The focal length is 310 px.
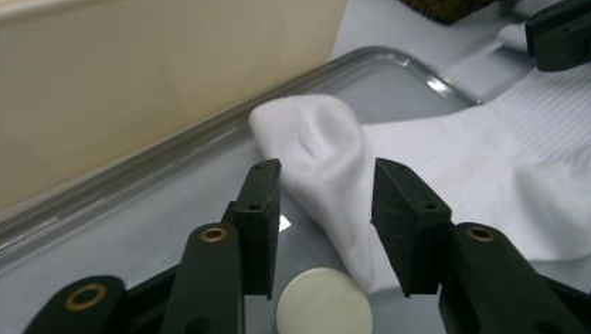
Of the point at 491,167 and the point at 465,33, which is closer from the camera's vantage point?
the point at 491,167

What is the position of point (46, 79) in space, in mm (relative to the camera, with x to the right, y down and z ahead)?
(-79, -28, 97)

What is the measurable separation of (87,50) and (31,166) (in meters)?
0.05

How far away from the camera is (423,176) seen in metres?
0.15

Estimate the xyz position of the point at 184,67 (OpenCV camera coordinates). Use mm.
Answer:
(-46, -41, 127)

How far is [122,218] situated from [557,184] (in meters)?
0.20

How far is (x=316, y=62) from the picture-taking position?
0.19m

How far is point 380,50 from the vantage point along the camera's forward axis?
0.21 metres

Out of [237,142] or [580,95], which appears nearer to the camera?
[237,142]

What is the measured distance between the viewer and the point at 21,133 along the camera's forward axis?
10.5 cm

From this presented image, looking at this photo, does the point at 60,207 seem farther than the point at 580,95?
No

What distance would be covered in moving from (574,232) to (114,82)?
0.656 ft

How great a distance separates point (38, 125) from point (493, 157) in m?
0.20

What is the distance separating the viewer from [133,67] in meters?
0.11

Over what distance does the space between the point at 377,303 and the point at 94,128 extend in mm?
130

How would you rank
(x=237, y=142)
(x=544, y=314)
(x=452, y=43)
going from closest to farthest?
1. (x=544, y=314)
2. (x=237, y=142)
3. (x=452, y=43)

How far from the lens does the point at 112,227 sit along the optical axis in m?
0.13

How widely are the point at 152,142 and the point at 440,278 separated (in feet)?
0.44

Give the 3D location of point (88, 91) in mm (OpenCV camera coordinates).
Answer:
(-74, -27, 108)

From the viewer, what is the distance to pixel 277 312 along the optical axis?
112 millimetres

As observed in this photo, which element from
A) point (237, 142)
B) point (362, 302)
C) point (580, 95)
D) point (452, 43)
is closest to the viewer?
point (362, 302)

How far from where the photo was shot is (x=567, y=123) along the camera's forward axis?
0.17 meters

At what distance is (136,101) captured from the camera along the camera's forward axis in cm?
12.5
